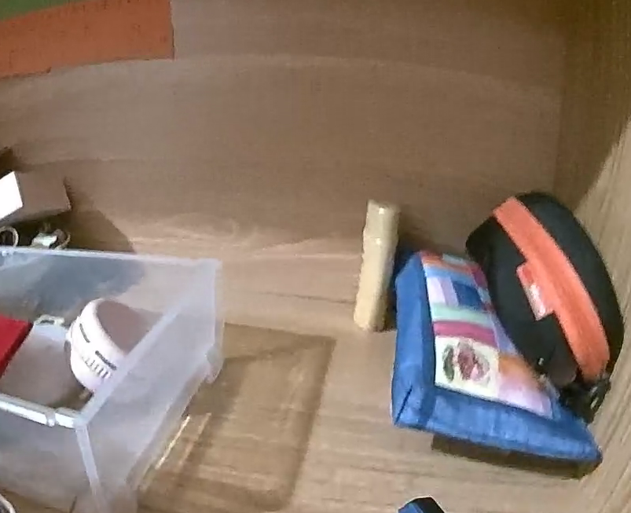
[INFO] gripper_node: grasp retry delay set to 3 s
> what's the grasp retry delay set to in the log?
3 s
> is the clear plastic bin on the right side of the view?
No, it's on the left.
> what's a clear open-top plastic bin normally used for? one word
Storage
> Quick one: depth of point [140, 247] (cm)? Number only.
40.3
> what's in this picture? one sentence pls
A wood-grain shelf or cabinet interior holding a clear plastic bin with a few items in it, a cream cylindrical object, a pouch with a patchwork panel, and a rounded case with a colored stripe.
